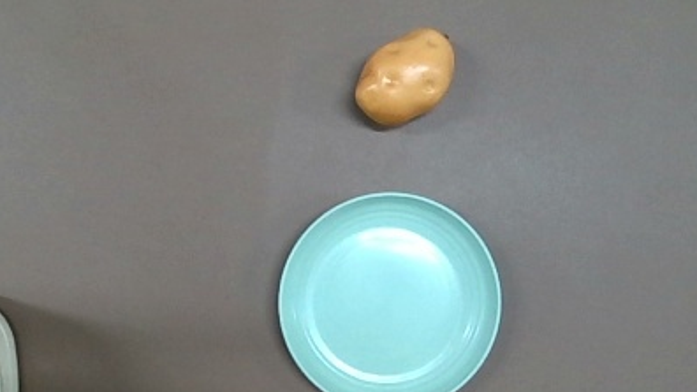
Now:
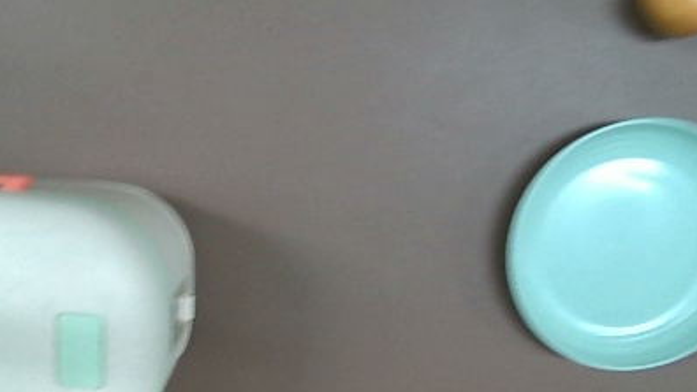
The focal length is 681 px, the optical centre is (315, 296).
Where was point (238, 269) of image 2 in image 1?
[58, 353]
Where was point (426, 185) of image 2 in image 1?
[208, 267]
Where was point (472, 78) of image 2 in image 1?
[234, 175]
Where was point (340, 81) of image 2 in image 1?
[126, 189]
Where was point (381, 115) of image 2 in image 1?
[162, 213]
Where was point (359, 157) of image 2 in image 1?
[149, 249]
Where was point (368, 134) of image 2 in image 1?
[154, 229]
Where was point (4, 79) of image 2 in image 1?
out of view
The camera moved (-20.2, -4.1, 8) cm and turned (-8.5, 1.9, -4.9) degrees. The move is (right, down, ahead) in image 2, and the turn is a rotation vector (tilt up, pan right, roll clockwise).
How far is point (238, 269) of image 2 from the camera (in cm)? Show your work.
Same point in image 1: (58, 353)
Lens distortion: small
Without the rotation = (58, 353) rotated by (8.5, -1.9, 4.9) degrees = (32, 228)
Disparity in x = 32 - 238 = -206 px
Pixels from centre = 32 - 315 = -283 px
Depth = (focal length * move right - pixels from centre * move ahead) / disparity = (681 * (-20.2) - (-283) * 8) / (-206) = (-13756.2 - (-2264)) / (-206) = -11492.2 / (-206) = 55.8 cm
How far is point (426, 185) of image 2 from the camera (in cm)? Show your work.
Same point in image 1: (208, 267)
Lens distortion: small
Without the rotation = (208, 267) rotated by (8.5, -1.9, 4.9) degrees = (190, 154)
Disparity in x = 190 - 426 = -236 px
Pixels from centre = 190 - 315 = -125 px
Depth = (focal length * move right - pixels from centre * move ahead) / disparity = (681 * (-20.2) - (-125) * 8) / (-236) = (-13756.2 - (-1000)) / (-236) = -12756.2 / (-236) = 54.1 cm
